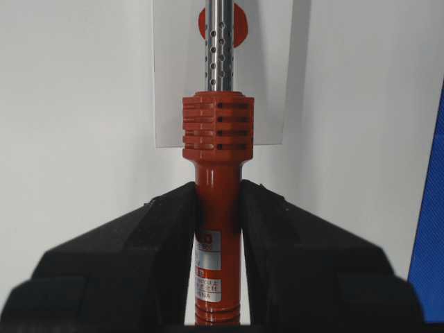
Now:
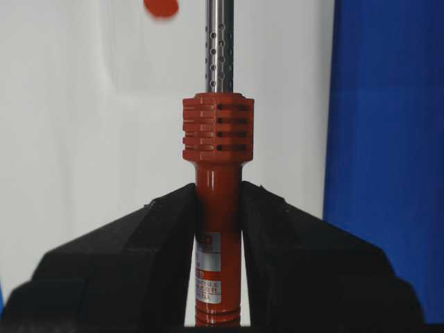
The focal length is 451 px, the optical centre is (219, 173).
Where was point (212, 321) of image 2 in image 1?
moved
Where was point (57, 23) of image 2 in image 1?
[81, 55]
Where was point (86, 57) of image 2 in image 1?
[117, 99]
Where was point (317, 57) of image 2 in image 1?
[418, 102]
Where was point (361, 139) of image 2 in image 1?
out of view
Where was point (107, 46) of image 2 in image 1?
[146, 88]
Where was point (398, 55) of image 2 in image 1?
out of view
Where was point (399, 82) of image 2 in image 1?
out of view
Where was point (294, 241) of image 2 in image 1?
on the gripper
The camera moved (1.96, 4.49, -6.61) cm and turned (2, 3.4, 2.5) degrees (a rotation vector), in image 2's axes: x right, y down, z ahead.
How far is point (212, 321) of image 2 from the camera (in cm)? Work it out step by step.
Same point in image 1: it moved, so can't triangulate
Depth ≈ 15.6 cm
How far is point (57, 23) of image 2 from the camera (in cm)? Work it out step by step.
Same point in image 1: (81, 55)
Lens distortion: small
With the camera's turn undone = (81, 55) rotated by (-2, -3.4, -2.5) degrees = (48, 76)
Disparity in y = 76 − 23 = 53 px
Pixels from centre = 76 − 173 = -97 px
Depth = (focal length × move down − pixels from centre × move ahead) ÷ disparity = (451 × 4.49 − (-97) × (-6.61)) ÷ 53 = (2024.99 − 641.17) ÷ 53 = 1383.82 ÷ 53 = 26.1 cm
